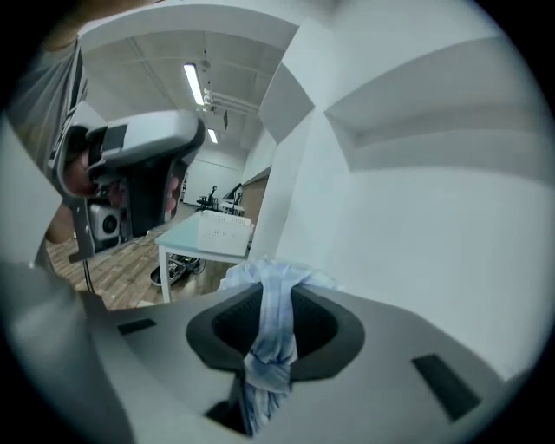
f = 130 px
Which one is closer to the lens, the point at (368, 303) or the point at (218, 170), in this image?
the point at (368, 303)
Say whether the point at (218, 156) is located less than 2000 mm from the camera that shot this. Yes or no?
no
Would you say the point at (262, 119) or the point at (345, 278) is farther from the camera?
the point at (262, 119)
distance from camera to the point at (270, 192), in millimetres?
roughly 587 mm
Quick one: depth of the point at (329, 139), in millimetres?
roughly 357 mm
